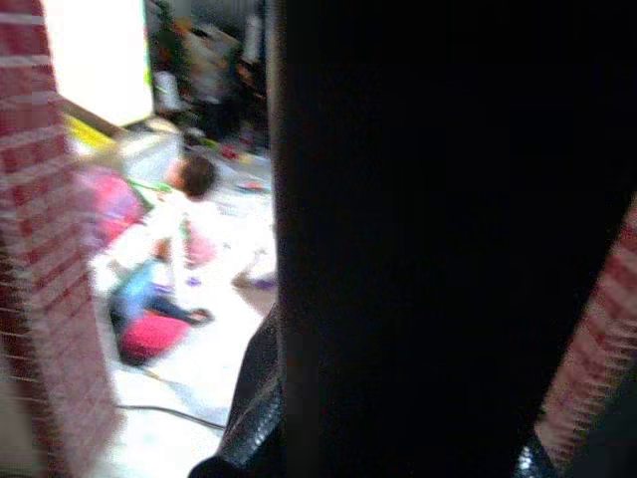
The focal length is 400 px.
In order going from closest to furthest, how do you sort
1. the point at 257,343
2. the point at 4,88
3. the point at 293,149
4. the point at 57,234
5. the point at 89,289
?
the point at 293,149 → the point at 257,343 → the point at 4,88 → the point at 57,234 → the point at 89,289

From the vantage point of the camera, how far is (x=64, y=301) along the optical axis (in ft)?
2.221

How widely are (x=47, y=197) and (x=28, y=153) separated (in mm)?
74

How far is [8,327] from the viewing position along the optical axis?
0.633 m

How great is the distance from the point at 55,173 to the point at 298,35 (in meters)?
0.688

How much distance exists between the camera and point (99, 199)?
80.2 centimetres

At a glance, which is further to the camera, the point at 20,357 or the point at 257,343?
the point at 20,357

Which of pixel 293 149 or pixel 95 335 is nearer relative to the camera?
pixel 293 149

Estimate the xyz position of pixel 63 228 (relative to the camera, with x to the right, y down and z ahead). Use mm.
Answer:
(-412, -12, 639)

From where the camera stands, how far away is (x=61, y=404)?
28.55 inches

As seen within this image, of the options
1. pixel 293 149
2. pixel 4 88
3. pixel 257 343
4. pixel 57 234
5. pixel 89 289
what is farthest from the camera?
pixel 89 289

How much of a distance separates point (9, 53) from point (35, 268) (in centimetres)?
29.5

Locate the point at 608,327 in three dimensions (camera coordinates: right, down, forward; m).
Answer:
(0.418, 0.132, 0.575)

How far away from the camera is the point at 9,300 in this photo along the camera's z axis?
23.65 inches

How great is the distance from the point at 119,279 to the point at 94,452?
37.5cm

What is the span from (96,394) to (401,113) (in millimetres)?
983

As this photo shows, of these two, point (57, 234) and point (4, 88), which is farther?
point (57, 234)

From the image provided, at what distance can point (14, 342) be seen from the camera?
65.1 cm

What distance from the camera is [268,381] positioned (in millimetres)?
65

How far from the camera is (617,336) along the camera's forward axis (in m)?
0.557

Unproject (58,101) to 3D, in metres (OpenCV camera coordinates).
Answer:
(-0.381, -0.197, 0.579)

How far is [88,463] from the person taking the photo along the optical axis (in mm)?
846

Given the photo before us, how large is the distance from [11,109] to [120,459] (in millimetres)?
762
